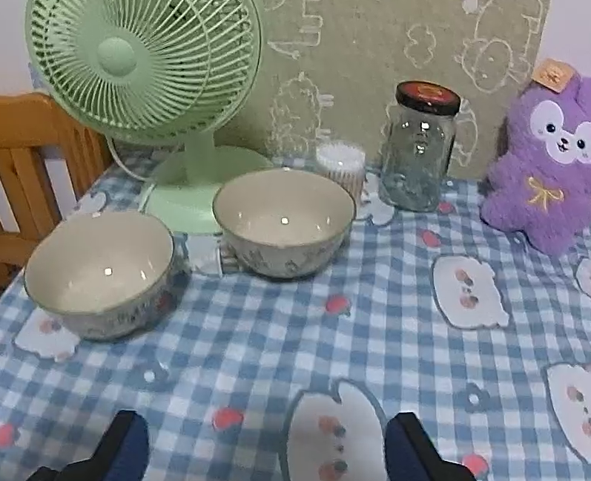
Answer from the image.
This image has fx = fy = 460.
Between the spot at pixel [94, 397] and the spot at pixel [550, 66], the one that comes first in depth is the spot at pixel [94, 397].
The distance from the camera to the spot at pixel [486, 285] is 437 mm.
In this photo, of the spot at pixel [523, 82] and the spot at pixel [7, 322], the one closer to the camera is the spot at pixel [7, 322].
